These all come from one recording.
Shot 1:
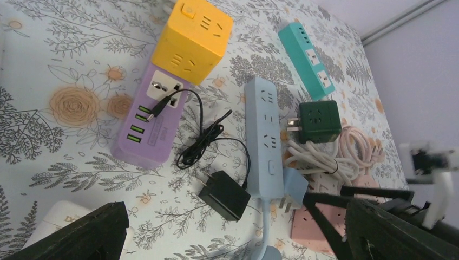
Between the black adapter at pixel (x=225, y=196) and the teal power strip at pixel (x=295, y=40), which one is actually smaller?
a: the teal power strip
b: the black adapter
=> b: the black adapter
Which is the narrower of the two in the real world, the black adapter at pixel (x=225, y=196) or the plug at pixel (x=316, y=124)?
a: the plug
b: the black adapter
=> b: the black adapter
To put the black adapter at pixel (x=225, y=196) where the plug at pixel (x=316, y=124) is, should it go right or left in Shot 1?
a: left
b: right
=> b: right
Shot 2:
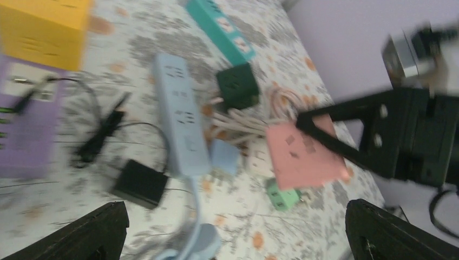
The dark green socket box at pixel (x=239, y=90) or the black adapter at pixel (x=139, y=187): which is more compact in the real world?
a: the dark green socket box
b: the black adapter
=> b: the black adapter
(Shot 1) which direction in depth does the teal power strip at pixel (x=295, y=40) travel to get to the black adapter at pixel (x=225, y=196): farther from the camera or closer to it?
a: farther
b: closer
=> b: closer
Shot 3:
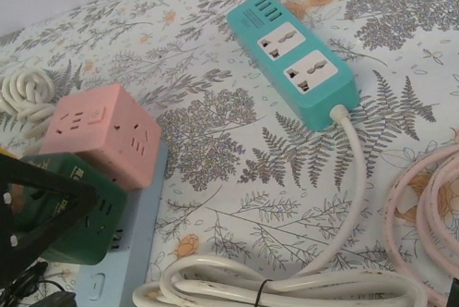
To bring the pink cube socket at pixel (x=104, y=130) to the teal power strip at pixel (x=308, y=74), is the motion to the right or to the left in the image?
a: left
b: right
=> b: right
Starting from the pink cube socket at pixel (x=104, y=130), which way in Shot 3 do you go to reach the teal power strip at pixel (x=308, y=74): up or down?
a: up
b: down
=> a: up
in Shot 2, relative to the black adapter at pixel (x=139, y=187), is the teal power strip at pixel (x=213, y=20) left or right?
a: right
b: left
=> a: right
